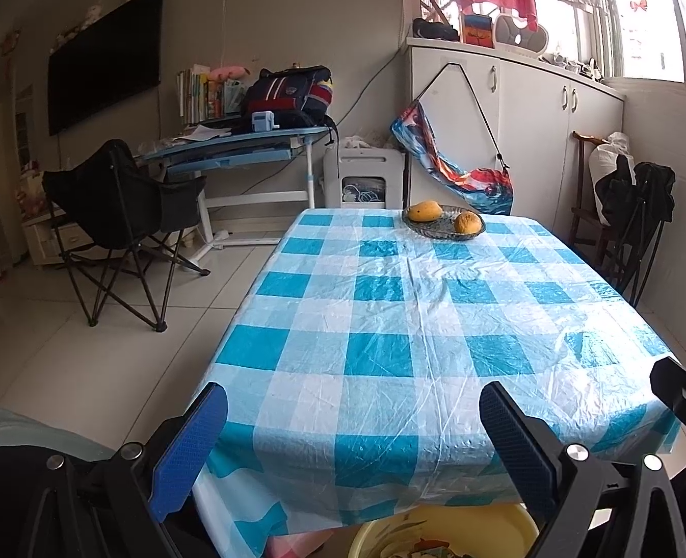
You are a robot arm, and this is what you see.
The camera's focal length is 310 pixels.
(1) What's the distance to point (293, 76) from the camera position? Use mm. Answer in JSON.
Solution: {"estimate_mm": 1058}
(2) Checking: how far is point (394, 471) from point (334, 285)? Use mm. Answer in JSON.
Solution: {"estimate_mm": 223}
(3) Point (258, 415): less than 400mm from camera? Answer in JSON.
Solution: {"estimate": true}
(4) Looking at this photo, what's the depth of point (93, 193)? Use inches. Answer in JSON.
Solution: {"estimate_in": 29.4}
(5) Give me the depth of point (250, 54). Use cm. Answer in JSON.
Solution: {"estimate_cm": 127.9}
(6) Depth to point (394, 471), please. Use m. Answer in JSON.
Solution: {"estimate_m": 0.178}
